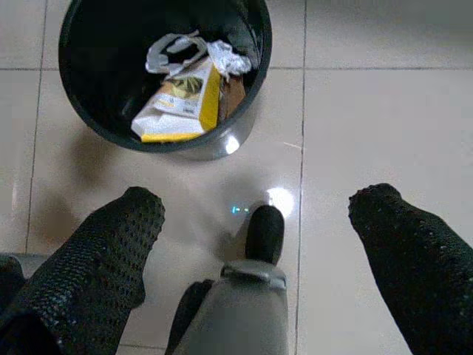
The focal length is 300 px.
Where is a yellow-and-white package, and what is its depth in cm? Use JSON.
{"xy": [181, 111], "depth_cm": 42.5}
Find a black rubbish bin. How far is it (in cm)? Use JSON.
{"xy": [107, 35], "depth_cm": 42.1}
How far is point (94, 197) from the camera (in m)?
0.62
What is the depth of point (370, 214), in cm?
9.1
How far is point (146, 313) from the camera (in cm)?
59.4
